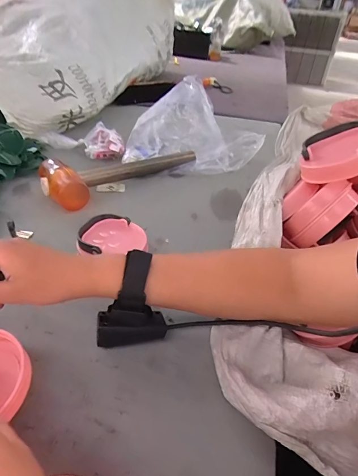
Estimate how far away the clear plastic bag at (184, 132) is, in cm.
69.4
